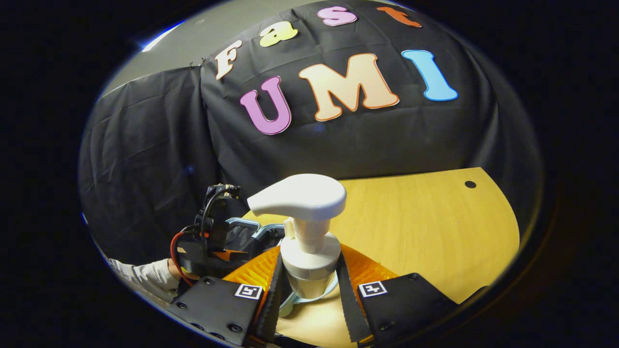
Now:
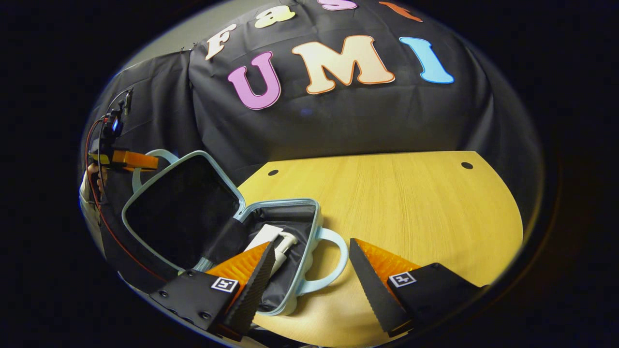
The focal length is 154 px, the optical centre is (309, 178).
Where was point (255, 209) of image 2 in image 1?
[270, 229]
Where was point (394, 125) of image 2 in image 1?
[400, 148]
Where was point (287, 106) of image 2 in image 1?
[297, 131]
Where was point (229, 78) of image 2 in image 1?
[241, 101]
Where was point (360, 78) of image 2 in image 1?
[365, 103]
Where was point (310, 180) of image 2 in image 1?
hidden
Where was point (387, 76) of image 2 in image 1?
[391, 98]
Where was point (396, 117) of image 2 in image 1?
[401, 140]
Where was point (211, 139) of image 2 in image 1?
[226, 160]
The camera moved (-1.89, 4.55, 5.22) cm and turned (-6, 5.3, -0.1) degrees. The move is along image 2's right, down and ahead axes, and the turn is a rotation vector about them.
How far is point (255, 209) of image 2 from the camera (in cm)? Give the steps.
Match in image 1: (270, 229)
Lens distortion: too large to triangulate
Depth ≈ 44.4 cm
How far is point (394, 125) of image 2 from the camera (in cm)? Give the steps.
Match in image 1: (400, 148)
Lens distortion: too large to triangulate
Depth ≈ 56.8 cm
